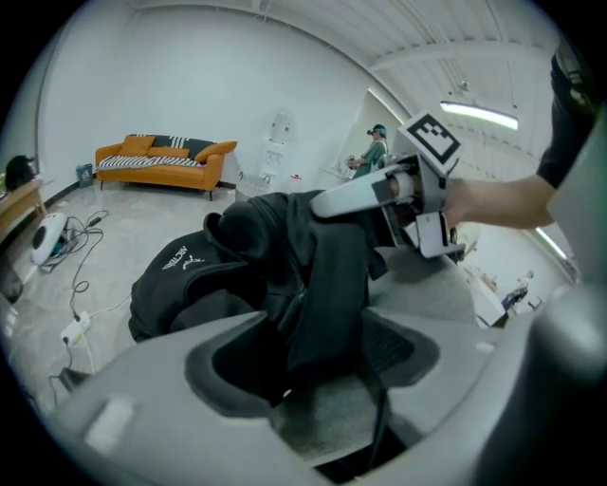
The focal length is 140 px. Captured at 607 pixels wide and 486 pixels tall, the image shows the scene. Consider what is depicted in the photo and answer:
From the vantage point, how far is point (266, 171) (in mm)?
1866

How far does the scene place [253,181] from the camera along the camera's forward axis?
5.300 feet

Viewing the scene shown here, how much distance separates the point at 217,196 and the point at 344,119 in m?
2.37

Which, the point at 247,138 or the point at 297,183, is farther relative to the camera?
the point at 297,183

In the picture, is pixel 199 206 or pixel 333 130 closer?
pixel 199 206

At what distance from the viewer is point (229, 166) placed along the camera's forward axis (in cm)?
184.8

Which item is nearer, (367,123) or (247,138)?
(247,138)

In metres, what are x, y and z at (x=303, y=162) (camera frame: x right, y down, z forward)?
(-0.140, -1.306, 2.240)

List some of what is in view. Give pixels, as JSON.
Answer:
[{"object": "orange sofa", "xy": [160, 161]}]

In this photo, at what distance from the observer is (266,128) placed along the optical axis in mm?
1726

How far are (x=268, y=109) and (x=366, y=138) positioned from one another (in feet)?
6.04

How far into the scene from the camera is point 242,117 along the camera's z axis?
1512mm

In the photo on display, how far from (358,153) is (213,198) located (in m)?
2.60

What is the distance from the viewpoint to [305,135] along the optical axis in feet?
6.48

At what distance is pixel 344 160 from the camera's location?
8.094 feet

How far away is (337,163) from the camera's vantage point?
96.82 inches

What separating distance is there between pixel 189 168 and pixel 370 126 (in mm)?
3028

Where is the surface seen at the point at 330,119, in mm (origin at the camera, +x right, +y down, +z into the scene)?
(312, -1984, 1925)
